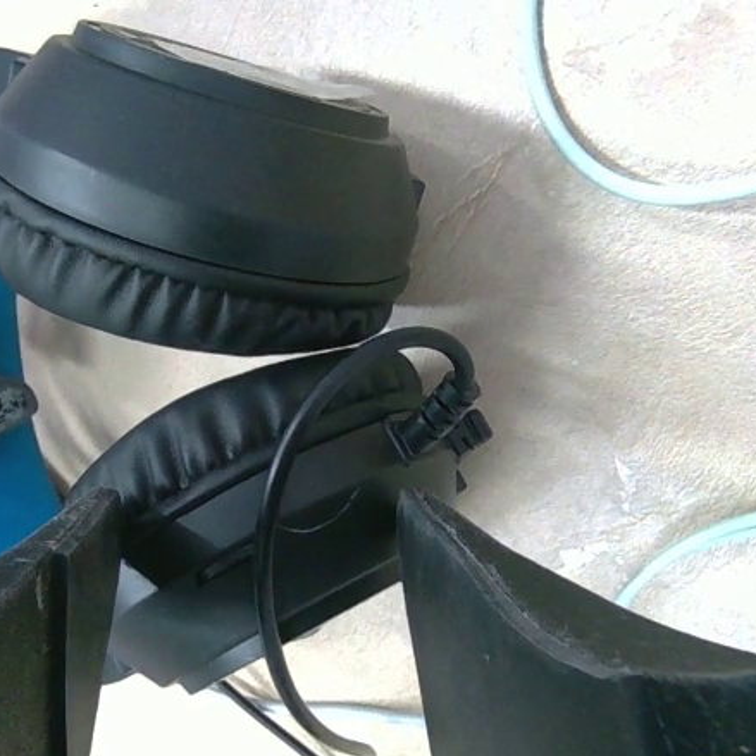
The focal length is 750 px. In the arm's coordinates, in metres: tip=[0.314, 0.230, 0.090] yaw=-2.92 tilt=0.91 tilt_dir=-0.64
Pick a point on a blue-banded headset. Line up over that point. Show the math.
Blue-banded headset: pixel (171, 190)
Spot straight below the gripper: (260, 501)
Error right in the image ≈ -0.014 m
Error up in the image ≈ 0.060 m
Image right, in the arm's axes = (cos(yaw), sin(yaw)) = (cos(-2.92), sin(-2.92)) = (-0.976, -0.220)
Image up, in the arm's axes = (-sin(yaw), cos(yaw)) = (0.220, -0.976)
Move = error right × image right + error up × image up = -0.014 × (-0.976, -0.220) + 0.060 × (0.220, -0.976) = (0.027, -0.055) m
New position = tip + move = (0.314, 0.230) + (0.027, -0.055) = (0.341, 0.175) m
Distance to move = √(0.027² + (-0.055)²) = 0.061 m
Lined up before the move (within 0.02 m)? 0.061 ≥ 0.02, so no
